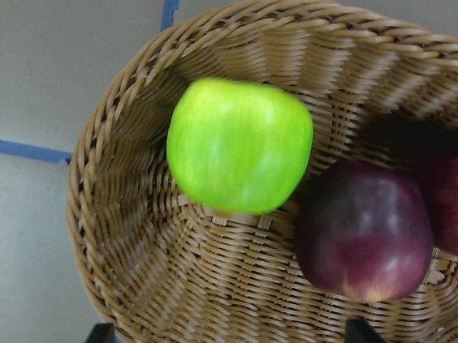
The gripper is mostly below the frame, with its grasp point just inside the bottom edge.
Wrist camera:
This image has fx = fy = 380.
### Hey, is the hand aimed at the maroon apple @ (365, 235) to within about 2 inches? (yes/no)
no

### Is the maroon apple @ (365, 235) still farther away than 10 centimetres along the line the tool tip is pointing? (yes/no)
no

